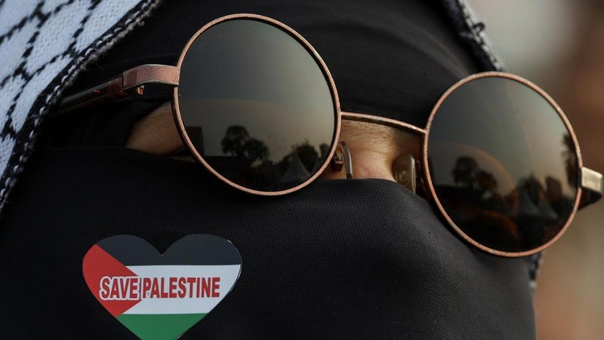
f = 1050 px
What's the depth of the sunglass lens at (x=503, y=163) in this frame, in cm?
31.3
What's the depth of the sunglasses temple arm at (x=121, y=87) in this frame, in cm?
26.8
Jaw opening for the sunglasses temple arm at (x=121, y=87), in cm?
0.5
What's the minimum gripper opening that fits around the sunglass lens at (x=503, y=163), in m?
0.044
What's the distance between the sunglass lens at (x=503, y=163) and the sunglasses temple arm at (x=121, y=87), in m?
0.117
